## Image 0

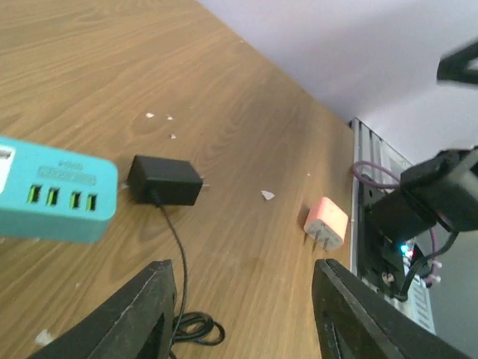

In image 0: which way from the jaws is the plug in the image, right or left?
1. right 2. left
2
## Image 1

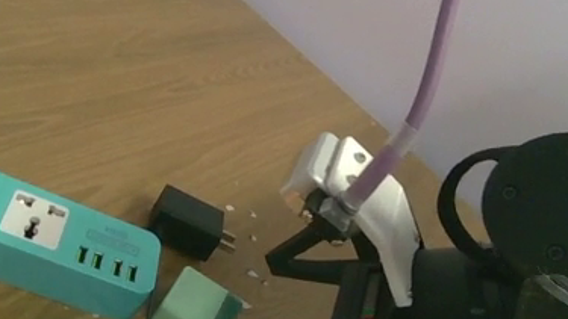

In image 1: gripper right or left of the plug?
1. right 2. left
1
